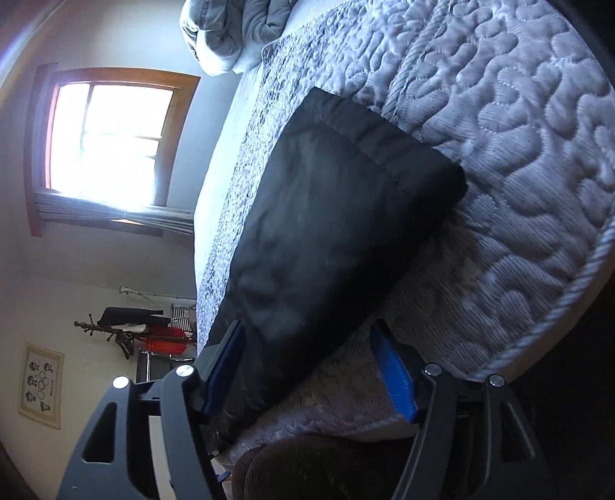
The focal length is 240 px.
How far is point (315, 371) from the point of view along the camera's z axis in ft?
0.631

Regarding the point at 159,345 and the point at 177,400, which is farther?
the point at 159,345

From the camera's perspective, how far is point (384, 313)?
142 millimetres

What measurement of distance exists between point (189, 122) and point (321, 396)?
7.556ft

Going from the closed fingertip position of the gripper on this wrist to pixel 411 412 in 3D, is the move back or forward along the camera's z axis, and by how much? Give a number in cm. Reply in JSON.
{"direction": "back", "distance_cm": 7.0}

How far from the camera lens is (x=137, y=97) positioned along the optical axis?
4.436ft

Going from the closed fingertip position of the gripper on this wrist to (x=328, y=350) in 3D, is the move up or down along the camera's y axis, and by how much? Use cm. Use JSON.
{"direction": "down", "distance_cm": 3.0}

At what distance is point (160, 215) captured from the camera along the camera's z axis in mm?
2001

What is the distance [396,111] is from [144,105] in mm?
2469

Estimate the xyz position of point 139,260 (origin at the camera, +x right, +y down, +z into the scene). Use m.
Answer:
(-2.053, -0.011, 2.356)

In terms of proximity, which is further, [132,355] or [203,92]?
[132,355]

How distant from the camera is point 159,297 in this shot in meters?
2.685

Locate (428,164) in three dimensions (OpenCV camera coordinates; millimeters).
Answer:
(50, -40, 82)

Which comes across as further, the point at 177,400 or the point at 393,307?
the point at 393,307

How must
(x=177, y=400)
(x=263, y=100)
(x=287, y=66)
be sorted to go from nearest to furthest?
(x=177, y=400), (x=287, y=66), (x=263, y=100)

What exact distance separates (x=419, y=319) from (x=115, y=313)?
2.650 meters

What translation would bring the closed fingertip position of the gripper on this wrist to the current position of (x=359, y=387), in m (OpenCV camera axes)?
(0.037, 0.055, 0.022)

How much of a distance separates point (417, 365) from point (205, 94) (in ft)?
7.580

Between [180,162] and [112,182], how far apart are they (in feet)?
2.842

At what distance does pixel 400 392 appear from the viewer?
72 millimetres

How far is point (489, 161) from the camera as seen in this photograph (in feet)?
0.268

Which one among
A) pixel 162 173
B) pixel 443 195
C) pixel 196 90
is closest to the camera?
pixel 443 195

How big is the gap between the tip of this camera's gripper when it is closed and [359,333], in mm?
48

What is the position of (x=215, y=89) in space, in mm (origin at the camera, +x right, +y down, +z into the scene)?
(-810, -1505, 1549)

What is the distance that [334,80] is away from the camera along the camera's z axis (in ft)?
0.649

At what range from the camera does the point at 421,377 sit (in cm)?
6.9
